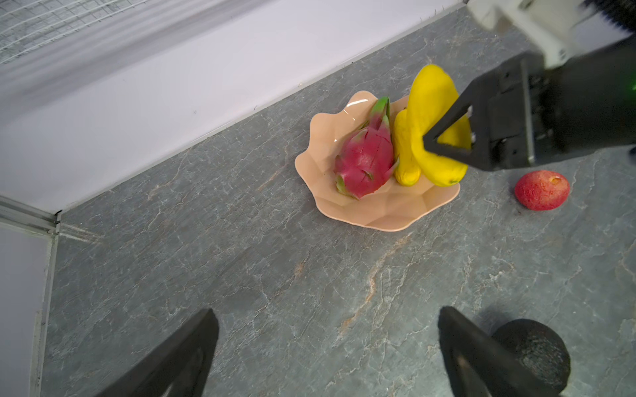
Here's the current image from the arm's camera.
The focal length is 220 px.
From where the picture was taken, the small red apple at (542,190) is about 12.1 inches away.
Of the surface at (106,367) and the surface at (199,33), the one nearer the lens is the surface at (106,367).
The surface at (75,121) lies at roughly 16.2 inches from the camera.
